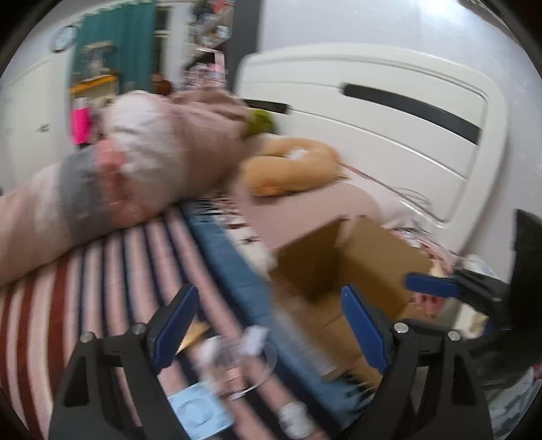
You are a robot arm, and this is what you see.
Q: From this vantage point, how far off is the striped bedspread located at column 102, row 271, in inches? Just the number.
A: 14.9
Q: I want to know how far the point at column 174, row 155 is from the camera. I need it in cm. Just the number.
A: 46.4
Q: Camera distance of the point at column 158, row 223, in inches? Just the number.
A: 21.5
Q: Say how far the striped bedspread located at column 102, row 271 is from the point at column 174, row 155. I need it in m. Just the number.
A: 0.347
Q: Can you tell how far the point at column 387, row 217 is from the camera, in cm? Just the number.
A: 47.8
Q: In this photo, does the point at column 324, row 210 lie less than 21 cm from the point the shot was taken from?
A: No
